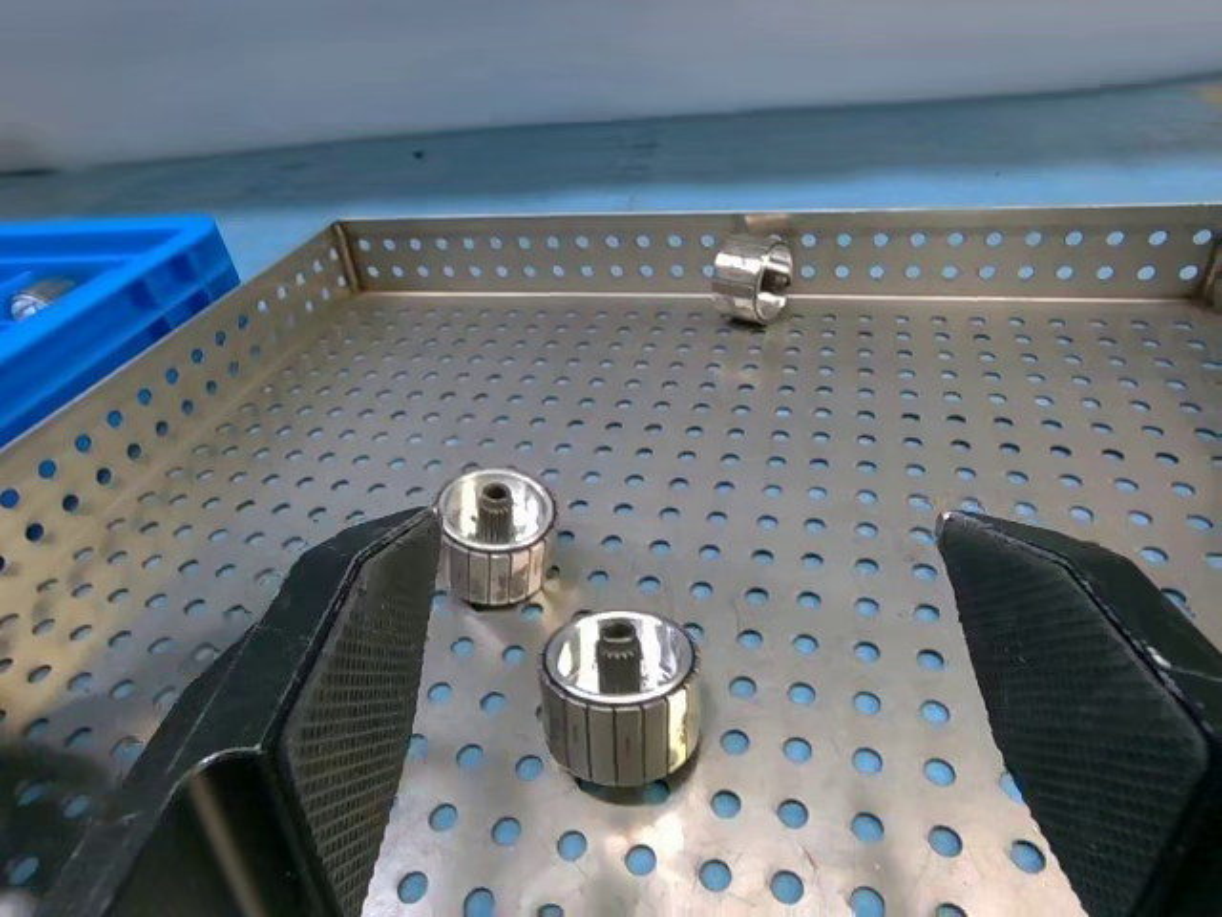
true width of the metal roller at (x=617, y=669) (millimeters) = 34
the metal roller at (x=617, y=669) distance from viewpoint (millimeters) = 157
